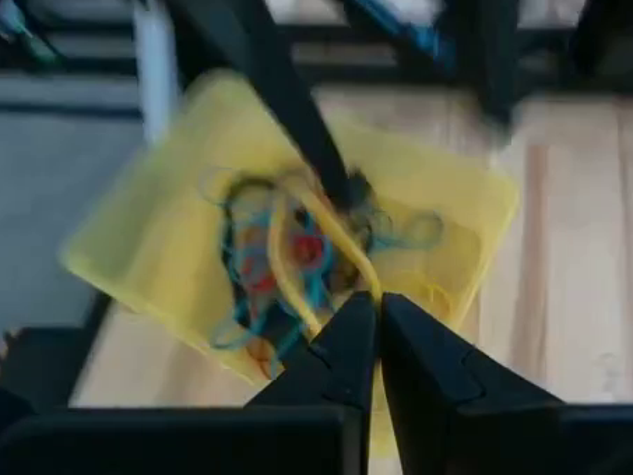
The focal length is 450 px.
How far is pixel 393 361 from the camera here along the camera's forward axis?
8.8 centimetres

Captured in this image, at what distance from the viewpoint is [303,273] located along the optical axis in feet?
1.07

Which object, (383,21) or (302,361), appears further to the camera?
(383,21)

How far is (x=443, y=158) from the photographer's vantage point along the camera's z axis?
37.6 centimetres

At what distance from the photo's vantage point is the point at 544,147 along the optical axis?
0.36m

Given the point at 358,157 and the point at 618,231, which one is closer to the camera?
the point at 618,231

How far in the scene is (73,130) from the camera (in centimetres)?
170.8

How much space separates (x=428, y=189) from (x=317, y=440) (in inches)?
13.64

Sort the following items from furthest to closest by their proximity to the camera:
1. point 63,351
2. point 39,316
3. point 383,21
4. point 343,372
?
point 39,316 → point 63,351 → point 383,21 → point 343,372

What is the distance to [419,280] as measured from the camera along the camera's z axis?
0.33 meters

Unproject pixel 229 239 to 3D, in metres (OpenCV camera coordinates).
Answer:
(-0.070, 0.002, 0.376)

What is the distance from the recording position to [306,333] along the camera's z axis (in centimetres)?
30.6

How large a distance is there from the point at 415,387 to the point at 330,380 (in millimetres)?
18

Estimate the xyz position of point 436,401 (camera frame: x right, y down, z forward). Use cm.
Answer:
(1.7, 2.3, 6.4)

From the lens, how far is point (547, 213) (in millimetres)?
337

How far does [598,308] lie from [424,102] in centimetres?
22.4

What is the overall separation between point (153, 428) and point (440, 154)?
1.222 feet

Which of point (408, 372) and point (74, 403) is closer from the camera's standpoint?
point (408, 372)

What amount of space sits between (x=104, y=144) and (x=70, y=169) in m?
0.14

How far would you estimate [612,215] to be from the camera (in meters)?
0.33

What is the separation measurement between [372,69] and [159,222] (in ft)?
0.77

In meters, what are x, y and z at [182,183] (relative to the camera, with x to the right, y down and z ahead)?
(-0.118, -0.047, 0.408)

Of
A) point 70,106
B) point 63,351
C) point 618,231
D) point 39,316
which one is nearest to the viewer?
point 618,231
